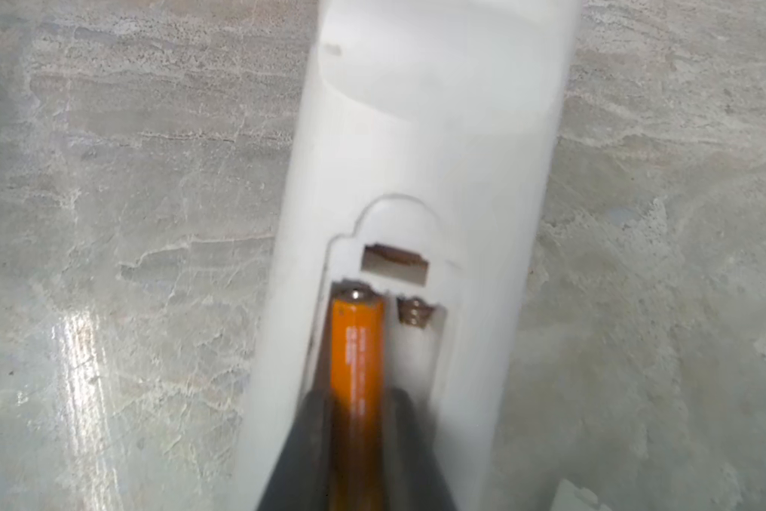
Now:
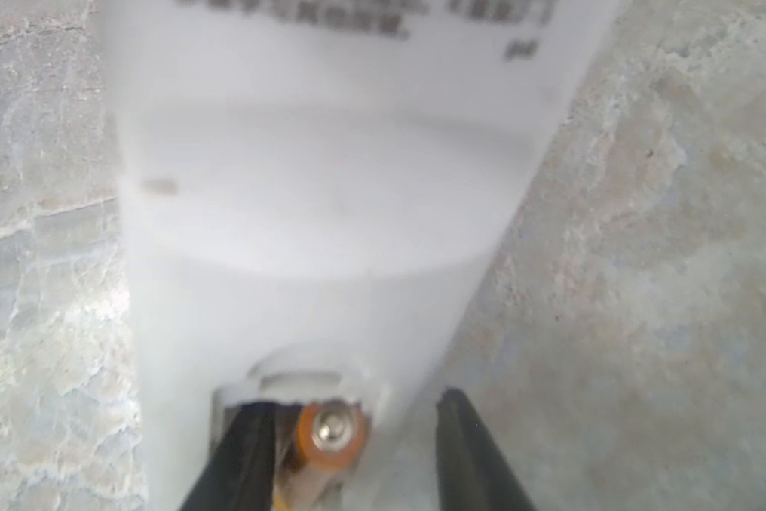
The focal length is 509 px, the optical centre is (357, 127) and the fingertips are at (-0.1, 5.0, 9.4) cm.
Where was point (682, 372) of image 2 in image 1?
[535, 387]
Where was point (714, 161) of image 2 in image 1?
[562, 282]
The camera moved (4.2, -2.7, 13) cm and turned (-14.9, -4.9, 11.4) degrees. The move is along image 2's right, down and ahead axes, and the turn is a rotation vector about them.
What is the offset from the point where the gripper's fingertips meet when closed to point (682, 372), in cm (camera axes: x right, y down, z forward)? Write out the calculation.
In image 1: (535, 387)
Lens distortion: small
Corrected for the turn = (535, 387) rotated by (14.9, 4.9, -11.4) degrees = (602, 202)
Disparity in y = 202 − 372 = -170 px
Pixels from centre = 202 − 127 = 75 px
Depth = (focal length × move down − pixels from centre × move ahead) ÷ disparity = (509 × (-2.7) − 75 × 13) ÷ (-170) = (-1374.3 − 975) ÷ (-170) = -2349.3 ÷ (-170) = 13.8 cm
Right of the camera ≈ 8.9 cm
Down from the camera ≈ 6.2 cm
Offset = (right, down, depth) − fingertips = (8.9, 6.2, 13.8) − (-0.1, 5.0, 9.4) = (9.0, 1.2, 4.4) cm
Between the fingers? no
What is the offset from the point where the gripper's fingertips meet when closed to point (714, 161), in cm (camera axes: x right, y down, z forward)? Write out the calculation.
In image 1: (562, 282)
Lens distortion: small
Corrected for the turn = (562, 282) rotated by (14.9, 4.9, -11.4) degrees = (620, 102)
Disparity in x = 620 − 714 = -94 px
Pixels from centre = 620 − 357 = 263 px
Depth = (focal length × move right − pixels from centre × move ahead) ÷ disparity = (509 × 4.2 − 263 × 13) ÷ (-94) = (2137.8 − 3419) ÷ (-94) = -1281.2 ÷ (-94) = 13.6 cm
Right of the camera = (x − centre x) × depth ÷ focal length = (714 − 357) × 13.6 ÷ 509 = 9.5 cm
Down from the camera = (y − centre y) × depth ÷ focal length = (161 − 127) × 13.6 ÷ 509 = 0.9 cm
Offset = (right, down, depth) − fingertips = (9.5, 0.9, 13.6) − (-0.1, 5.0, 9.4) = (9.6, -4.1, 4.2) cm
Between the fingers? no
